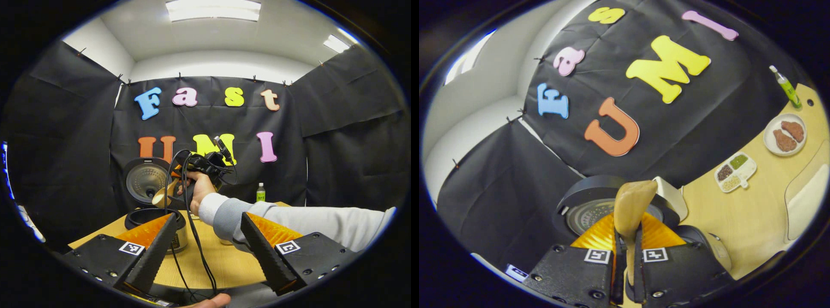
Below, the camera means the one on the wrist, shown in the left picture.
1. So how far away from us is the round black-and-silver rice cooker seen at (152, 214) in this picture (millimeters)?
It's roughly 500 millimeters from the lens.
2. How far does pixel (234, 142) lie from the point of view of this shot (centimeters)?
About 114.8 centimeters from the camera.
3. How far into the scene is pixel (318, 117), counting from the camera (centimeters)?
The camera is 87.3 centimeters from pixel (318, 117).
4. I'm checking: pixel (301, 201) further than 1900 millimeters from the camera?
no
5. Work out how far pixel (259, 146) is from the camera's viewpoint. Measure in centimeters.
Roughly 111.3 centimeters.
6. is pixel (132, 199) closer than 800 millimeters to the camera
yes
